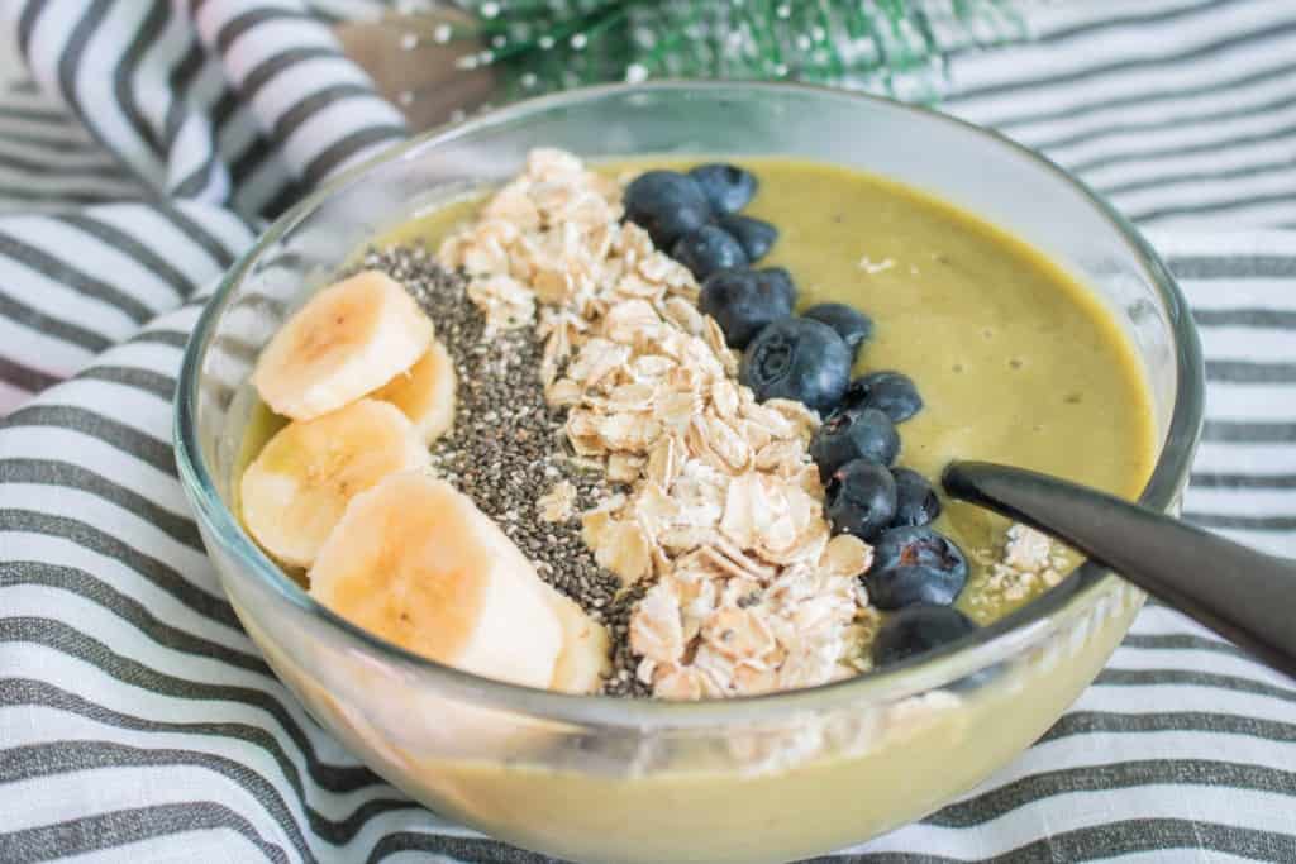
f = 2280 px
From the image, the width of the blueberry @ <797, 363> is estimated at 1.7 cm.
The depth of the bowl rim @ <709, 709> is 29.3 cm.
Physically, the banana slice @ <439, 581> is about 3.6 cm in length.
